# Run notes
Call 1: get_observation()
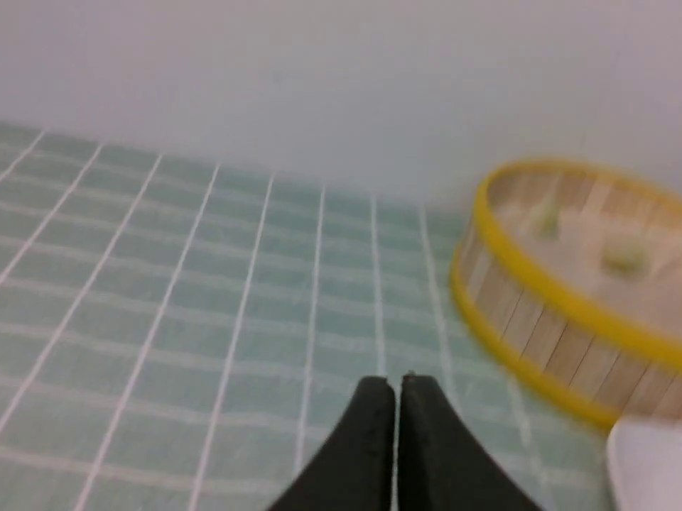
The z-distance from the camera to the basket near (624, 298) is 49.6 centimetres.
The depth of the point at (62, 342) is 35.6 centimetres.
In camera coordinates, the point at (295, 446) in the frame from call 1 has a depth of 33.7 centimetres.
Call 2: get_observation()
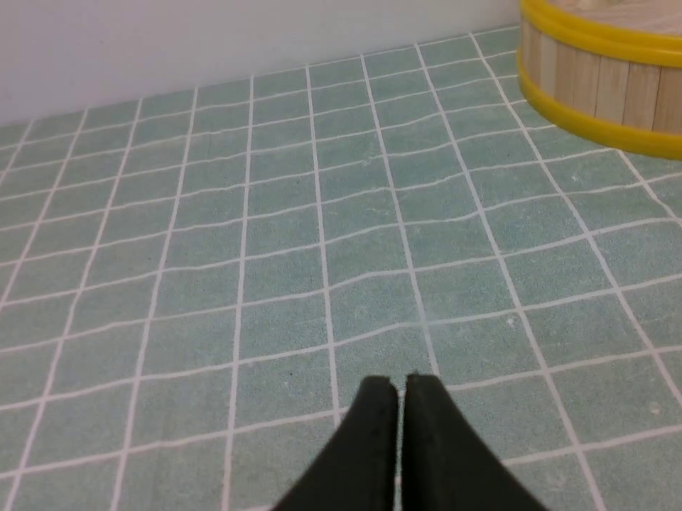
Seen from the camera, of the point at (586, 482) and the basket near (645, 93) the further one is the basket near (645, 93).
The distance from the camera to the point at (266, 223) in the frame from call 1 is 51.3 centimetres.
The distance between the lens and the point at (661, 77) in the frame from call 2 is 34.5 centimetres.
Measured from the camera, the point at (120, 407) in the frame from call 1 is 33.0 centimetres away.
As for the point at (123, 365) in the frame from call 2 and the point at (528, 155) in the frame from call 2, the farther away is the point at (528, 155) in the frame from call 2.
